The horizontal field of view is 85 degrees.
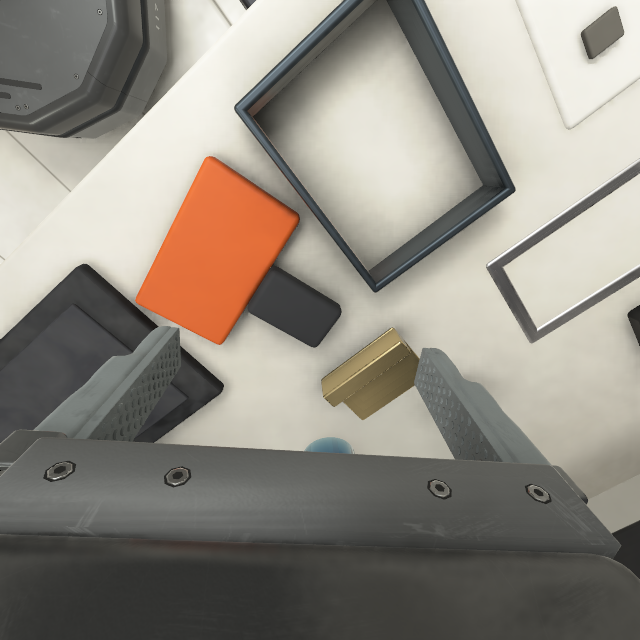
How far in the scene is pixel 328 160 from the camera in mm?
295

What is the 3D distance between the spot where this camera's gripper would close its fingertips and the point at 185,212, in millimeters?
196

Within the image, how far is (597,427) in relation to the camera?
44.7 centimetres

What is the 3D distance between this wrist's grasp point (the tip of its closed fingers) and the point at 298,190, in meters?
0.157

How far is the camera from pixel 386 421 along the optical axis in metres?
0.419

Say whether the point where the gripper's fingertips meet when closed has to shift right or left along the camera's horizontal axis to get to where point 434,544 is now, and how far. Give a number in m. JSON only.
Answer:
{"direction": "right", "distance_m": 0.028}

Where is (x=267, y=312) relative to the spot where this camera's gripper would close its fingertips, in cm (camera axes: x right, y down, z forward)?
(-4.1, -2.4, 16.1)

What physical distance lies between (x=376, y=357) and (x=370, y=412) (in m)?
0.096

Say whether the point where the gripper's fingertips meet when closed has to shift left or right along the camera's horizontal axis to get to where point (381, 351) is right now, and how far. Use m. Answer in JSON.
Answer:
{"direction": "right", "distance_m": 0.069}

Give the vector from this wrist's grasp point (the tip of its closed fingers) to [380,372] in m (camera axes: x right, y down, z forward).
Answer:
(0.069, 0.036, 0.187)

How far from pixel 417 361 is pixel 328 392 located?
0.106 m

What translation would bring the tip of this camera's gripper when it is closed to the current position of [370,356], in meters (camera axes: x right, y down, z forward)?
(0.059, 0.020, 0.190)

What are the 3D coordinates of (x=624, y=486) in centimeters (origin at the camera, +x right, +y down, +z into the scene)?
(107.8, 59.0, 123.3)

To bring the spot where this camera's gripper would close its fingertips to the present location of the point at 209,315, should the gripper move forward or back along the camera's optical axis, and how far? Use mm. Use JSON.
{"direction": "forward", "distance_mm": 167}

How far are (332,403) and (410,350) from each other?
10.2 centimetres

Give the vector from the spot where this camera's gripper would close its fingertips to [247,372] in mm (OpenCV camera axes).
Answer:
(-70, 40, 214)

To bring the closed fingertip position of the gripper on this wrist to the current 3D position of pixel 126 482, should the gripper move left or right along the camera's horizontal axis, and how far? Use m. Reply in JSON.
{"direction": "left", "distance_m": 0.026}

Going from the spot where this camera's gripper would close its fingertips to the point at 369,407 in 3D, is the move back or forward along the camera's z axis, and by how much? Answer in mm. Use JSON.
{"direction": "forward", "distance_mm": 243}

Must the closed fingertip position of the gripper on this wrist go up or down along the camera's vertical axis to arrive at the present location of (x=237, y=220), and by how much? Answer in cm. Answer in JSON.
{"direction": "up", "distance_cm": 10.2}

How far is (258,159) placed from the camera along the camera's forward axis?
291mm
